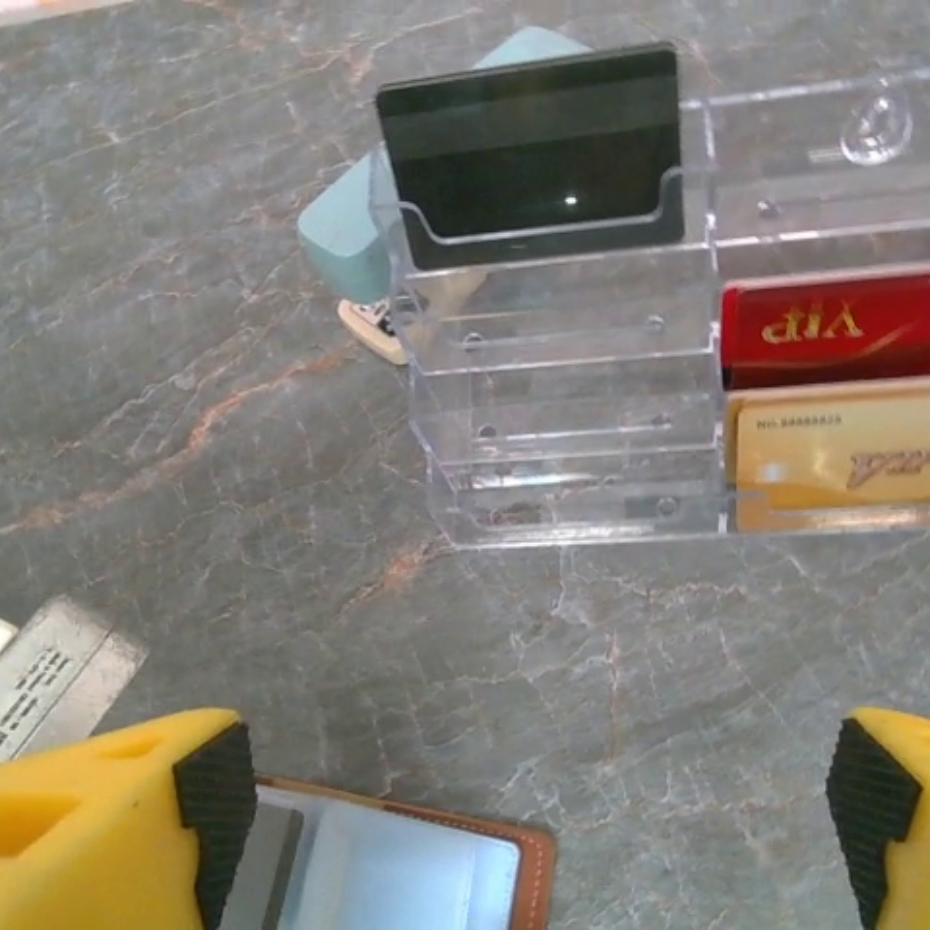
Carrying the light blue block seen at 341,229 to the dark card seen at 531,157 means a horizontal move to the right in the frame.
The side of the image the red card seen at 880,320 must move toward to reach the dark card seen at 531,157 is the left.
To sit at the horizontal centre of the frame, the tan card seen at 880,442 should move left.
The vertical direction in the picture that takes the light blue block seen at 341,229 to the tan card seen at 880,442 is down.
